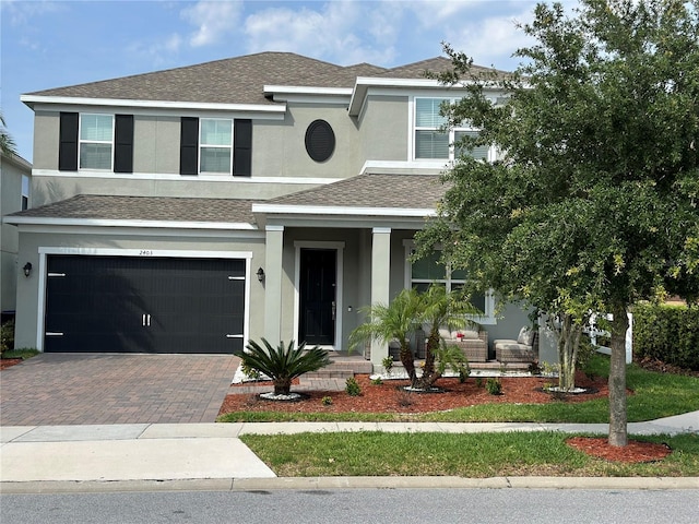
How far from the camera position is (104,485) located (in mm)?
6957

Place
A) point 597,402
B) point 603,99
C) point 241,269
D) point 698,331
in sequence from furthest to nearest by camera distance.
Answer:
1. point 241,269
2. point 698,331
3. point 597,402
4. point 603,99

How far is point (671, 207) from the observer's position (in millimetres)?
7047

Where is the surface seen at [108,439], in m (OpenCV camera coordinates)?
(-3.14, 2.31, 8.77)

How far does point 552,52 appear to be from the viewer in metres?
8.19

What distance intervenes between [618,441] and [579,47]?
476 cm

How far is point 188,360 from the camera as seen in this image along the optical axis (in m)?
16.3

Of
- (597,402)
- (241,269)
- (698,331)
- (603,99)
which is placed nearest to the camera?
(603,99)

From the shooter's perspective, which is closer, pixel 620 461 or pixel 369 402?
pixel 620 461

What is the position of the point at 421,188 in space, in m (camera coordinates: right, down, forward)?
(1.65, -1.70, 15.52)

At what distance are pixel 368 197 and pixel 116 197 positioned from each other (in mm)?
7971

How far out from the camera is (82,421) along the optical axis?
9.82 metres

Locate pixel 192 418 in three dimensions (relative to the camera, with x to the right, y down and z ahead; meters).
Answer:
(-2.34, 2.34, 10.05)

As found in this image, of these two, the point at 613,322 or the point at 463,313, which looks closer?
the point at 613,322

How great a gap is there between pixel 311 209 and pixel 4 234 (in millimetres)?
11276

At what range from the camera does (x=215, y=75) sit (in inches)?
828

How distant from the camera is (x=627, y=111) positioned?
23.5ft

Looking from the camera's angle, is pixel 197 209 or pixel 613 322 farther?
pixel 197 209

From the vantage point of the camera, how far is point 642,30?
7.66 metres

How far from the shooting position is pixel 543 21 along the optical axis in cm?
818

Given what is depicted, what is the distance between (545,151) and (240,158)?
1236 centimetres

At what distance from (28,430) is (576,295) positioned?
7.41 metres

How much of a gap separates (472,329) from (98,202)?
10.4 meters
